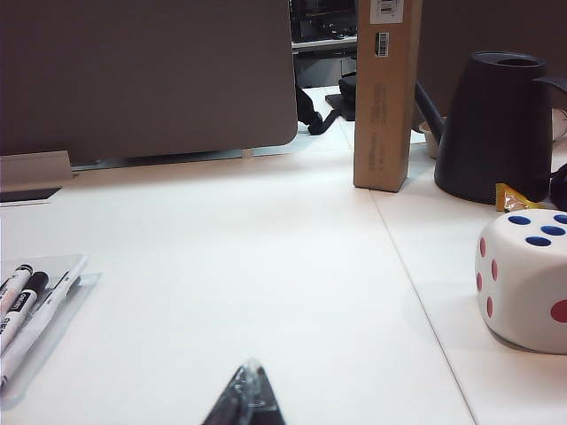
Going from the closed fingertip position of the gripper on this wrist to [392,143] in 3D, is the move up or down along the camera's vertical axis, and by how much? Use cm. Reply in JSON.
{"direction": "up", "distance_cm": 13.0}

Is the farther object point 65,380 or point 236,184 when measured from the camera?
point 236,184

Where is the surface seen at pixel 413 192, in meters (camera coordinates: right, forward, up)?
(0.177, 0.573, 0.027)

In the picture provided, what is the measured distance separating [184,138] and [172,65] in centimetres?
12.8

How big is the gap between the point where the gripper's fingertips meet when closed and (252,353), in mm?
237

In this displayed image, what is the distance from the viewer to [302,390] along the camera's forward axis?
0.284m

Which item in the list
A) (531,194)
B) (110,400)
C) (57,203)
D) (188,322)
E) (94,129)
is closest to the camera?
(110,400)

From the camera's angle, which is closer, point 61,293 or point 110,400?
point 110,400

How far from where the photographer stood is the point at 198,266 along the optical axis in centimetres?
44.2

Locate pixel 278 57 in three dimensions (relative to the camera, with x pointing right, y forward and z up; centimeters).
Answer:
(-1.7, 68.2, 25.9)

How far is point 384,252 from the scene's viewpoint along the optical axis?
437mm

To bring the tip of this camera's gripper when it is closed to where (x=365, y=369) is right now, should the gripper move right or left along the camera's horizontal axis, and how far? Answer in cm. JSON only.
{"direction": "right", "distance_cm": 6.5}

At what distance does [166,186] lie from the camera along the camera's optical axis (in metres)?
0.675

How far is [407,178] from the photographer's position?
2.041 feet

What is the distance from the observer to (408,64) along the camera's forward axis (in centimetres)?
50.7

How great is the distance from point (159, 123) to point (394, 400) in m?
0.624

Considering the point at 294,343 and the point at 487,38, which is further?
the point at 487,38

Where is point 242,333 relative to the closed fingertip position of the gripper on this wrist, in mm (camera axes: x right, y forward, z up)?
(-30, 247, -67)

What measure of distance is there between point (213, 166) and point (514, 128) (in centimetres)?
48.8

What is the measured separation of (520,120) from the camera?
47.7cm

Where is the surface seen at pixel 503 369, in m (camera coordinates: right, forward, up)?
(0.152, 0.285, -0.112)

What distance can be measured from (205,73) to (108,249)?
1.158 ft

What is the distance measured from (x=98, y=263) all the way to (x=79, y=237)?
0.288 feet

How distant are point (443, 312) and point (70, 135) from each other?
2.302 feet

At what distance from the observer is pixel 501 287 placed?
0.293 meters

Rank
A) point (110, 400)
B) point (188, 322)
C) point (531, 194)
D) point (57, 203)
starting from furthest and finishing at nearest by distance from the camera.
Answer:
point (57, 203) > point (531, 194) > point (188, 322) > point (110, 400)

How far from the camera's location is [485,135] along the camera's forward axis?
1.638 ft
